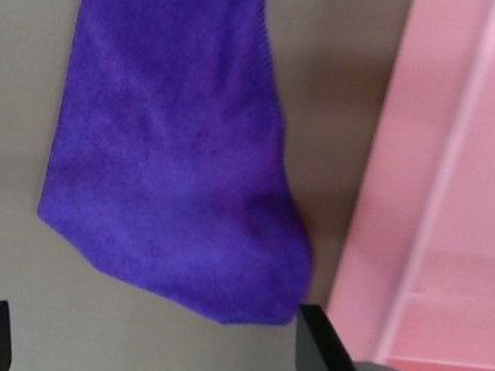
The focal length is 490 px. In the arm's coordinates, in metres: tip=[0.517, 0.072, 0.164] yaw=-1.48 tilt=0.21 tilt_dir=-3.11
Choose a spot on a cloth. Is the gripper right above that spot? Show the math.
Cloth: at (176, 149)
Going straight down, the gripper lands at: (174, 148)
Offset right in the image ≈ 0.002 m
Offset up in the image ≈ 0.000 m
Image right, in the arm's axes = (cos(yaw), sin(yaw)) = (cos(-1.48), sin(-1.48)) = (0.091, -0.996)
Image up, in the arm's axes = (-sin(yaw), cos(yaw)) = (0.996, 0.091)
Move = offset right · image right + offset up · image up = 0.002 · (0.091, -0.996) + 0.000 · (0.996, 0.091) = (0.000, -0.002) m
New position = tip + move = (0.517, 0.072) + (0.000, -0.002) = (0.517, 0.070) m
Distance to move = √(0.000² + (-0.002)²) = 0.002 m
Lined up (within 0.02 m)? 0.002 < 0.02, so yes
